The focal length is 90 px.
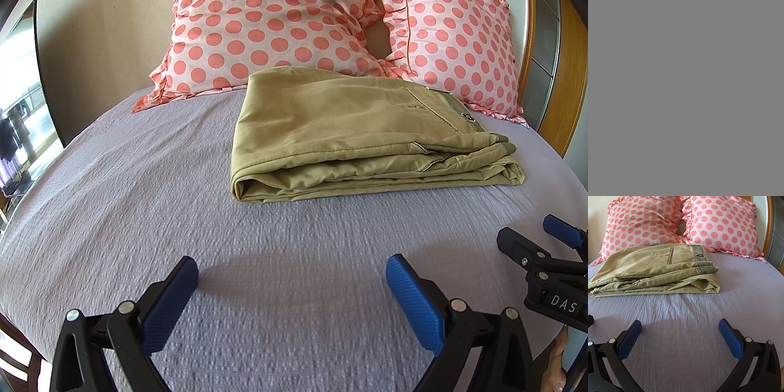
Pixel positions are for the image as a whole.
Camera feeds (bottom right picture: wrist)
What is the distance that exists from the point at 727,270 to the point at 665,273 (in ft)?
0.541

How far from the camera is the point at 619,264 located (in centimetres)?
21.4

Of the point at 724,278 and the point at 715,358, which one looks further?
the point at 724,278

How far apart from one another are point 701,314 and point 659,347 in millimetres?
71

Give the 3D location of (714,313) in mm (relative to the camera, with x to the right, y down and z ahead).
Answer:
(41, 28, 128)

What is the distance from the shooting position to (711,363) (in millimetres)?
78

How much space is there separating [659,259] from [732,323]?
8.11 inches

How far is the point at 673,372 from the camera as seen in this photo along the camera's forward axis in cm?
7.0

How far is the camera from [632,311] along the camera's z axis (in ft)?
0.405

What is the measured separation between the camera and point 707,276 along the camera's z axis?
153mm

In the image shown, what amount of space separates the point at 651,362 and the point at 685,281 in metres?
0.129

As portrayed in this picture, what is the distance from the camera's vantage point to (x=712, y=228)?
28.9cm

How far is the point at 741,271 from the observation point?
0.233 m

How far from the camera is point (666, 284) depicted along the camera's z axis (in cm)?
15.7

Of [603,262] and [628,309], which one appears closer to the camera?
[628,309]

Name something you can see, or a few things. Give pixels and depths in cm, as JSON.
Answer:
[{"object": "pants", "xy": [653, 274], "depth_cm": 15.1}]

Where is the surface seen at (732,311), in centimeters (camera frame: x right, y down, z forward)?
(7.3, 2.7, 13.1)

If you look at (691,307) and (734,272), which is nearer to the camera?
(691,307)
